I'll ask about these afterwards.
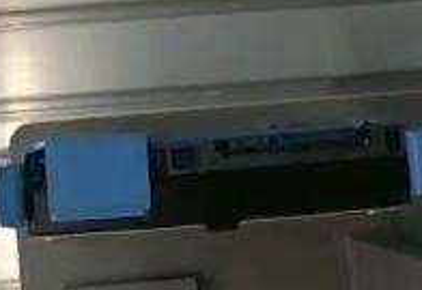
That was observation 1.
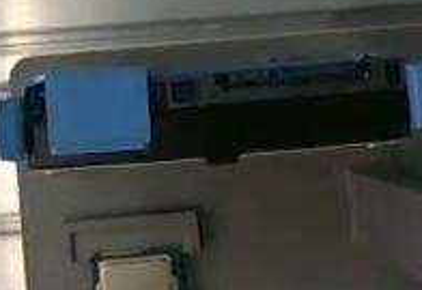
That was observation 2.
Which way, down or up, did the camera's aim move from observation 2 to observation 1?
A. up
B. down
A.
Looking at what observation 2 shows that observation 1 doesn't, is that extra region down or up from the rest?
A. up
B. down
B.
